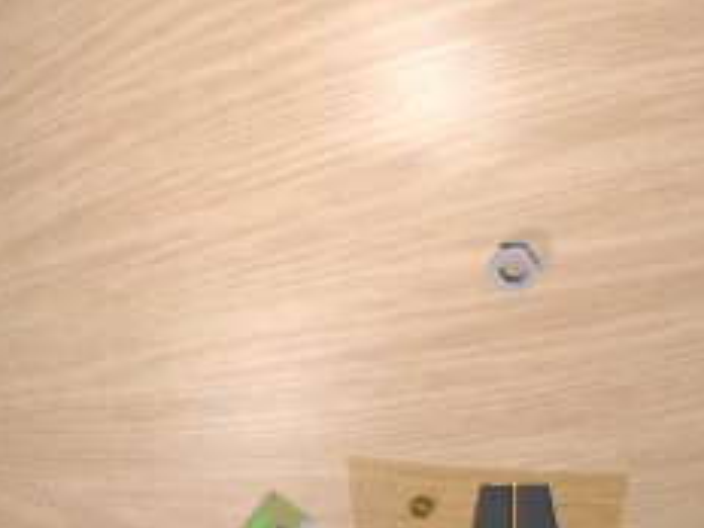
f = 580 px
distance camera the nut at 514,280
a: 408 millimetres
b: 216 millimetres
c: 115 millimetres
=> a
For this image, determine the depth of the card at 277,526.
a: 259 millimetres
b: 557 millimetres
=> b
What's the distance to the spot at pixel 329,25 from the camera position?
a: 889 millimetres
b: 195 millimetres
c: 416 millimetres
=> c
Between the spot at pixel 195,207 and the nut at 514,280, how far is it?
a: 611 millimetres
b: 410 millimetres
c: 184 millimetres
d: 275 millimetres
=> d
